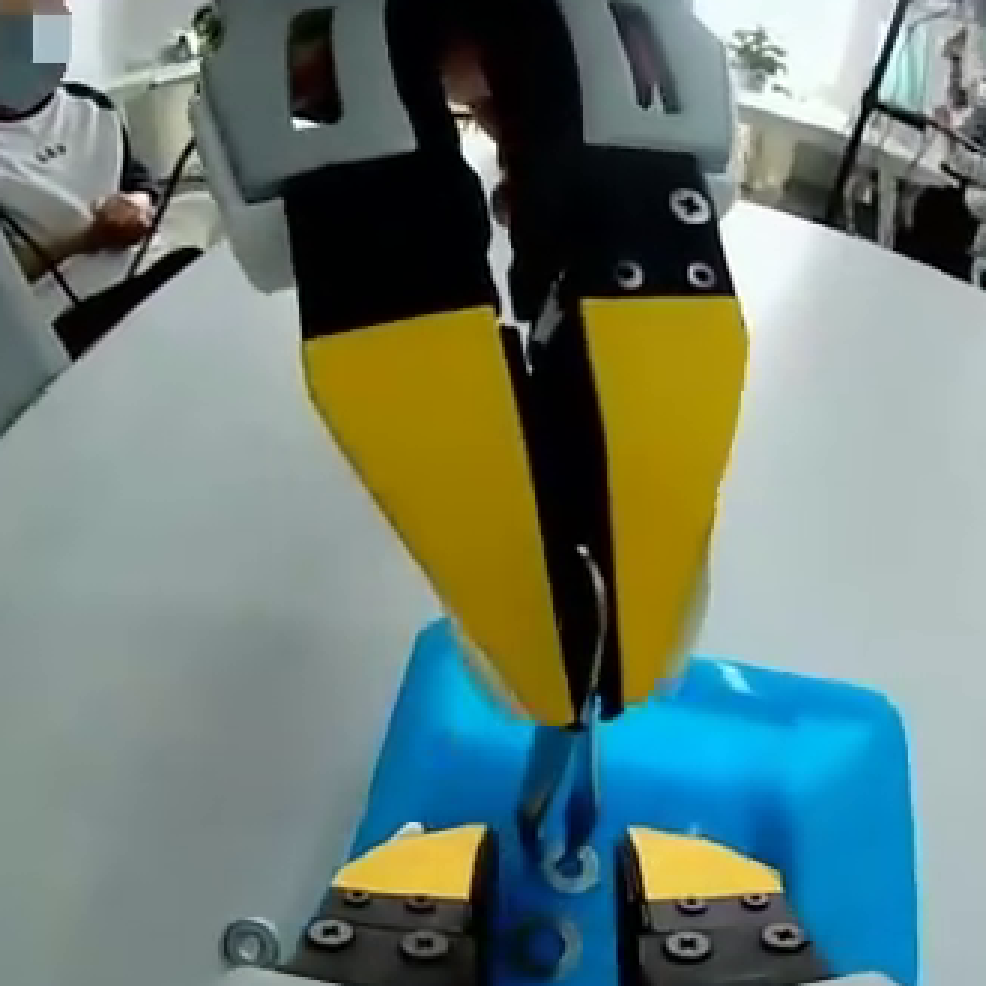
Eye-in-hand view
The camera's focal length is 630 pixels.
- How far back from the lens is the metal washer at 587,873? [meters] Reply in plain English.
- Its depth is about 0.152 m.
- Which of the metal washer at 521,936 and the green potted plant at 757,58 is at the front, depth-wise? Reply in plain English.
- I'd say the metal washer.
